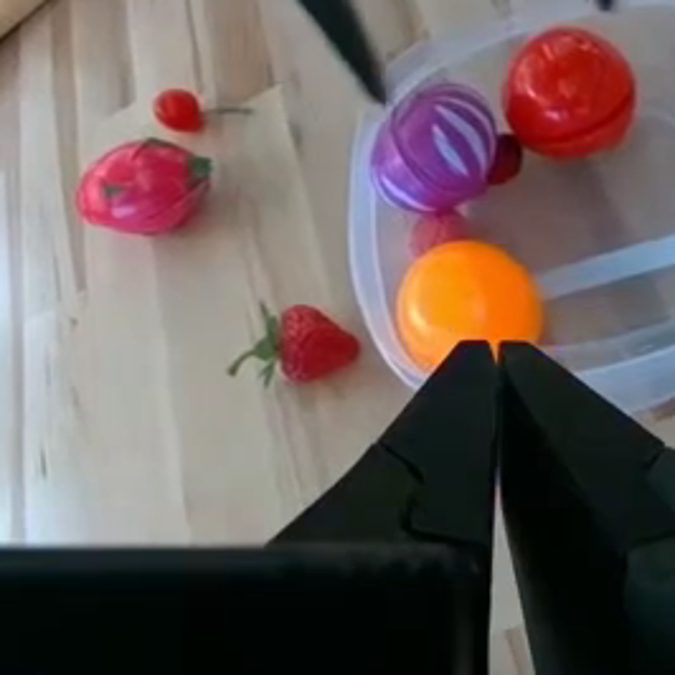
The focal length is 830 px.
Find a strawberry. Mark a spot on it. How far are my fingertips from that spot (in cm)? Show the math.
Where the fingertips would meet: pixel (509, 384), depth ~ 11.0 cm
Strawberry: pixel (305, 343), depth ~ 34.2 cm
Forward = object depth - fingertip depth = 34.2 - 11.0 = 23.2 cm
Right of the fingertips ~ -6.3 cm
Down from the fingertips ~ 2.4 cm
Total distance = sqrt(forward**2 + right**2 + down**2) = sqrt(23.2**2 + (-6.3)**2 + 2.4**2) = 24.2 cm
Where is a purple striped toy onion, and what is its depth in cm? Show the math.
Pixel: (435, 140)
Edges: (419, 212), (449, 81)
Apparent size = sqrt((449 - 419)**2 + (212 - 81)**2) = 134 px
Real size ~ 5.2 cm
Depth = focal length * real size / apparent size = 830 * 5.2 / 134 = 32.2 cm
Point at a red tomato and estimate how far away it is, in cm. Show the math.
Pixel: (569, 82)
Edges: (503, 92), (635, 92)
Apparent size = 635 - 503 = 132 px
Real size ~ 5.0 cm
Depth = focal length * real size / apparent size = 830 * 5.0 / 132 = 31.4 cm
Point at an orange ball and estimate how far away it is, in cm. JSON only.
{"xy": [468, 293], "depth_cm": 28.2}
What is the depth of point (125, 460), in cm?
37.2
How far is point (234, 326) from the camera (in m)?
0.38
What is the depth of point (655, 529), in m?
0.06
